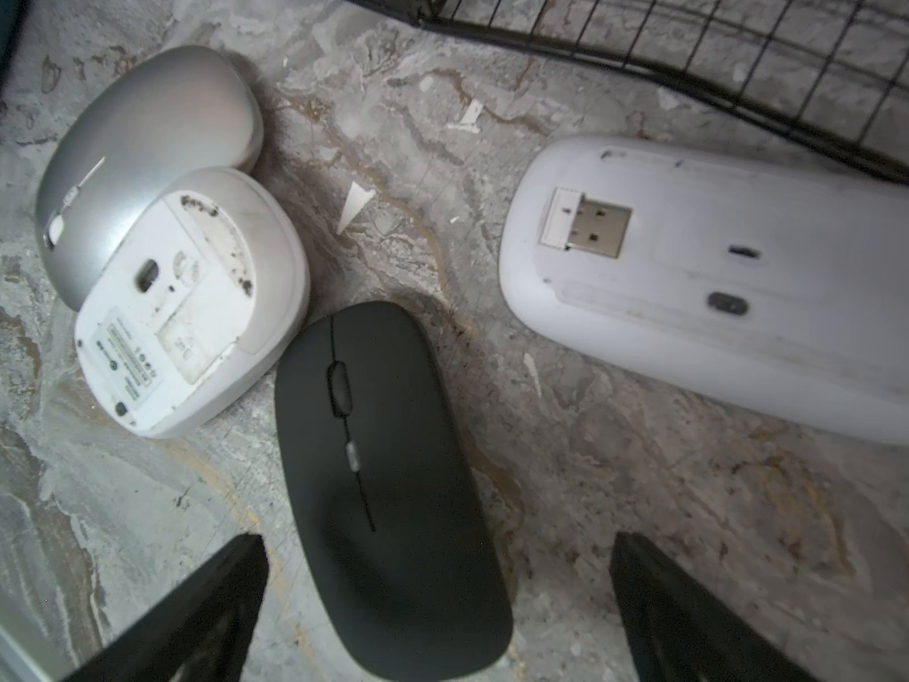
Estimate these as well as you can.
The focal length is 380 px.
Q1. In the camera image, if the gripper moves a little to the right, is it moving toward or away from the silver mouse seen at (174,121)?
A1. Away from

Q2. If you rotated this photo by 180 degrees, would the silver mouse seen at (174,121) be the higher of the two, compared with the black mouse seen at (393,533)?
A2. No

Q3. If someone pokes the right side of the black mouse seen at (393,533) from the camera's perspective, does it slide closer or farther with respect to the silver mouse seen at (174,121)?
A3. Closer

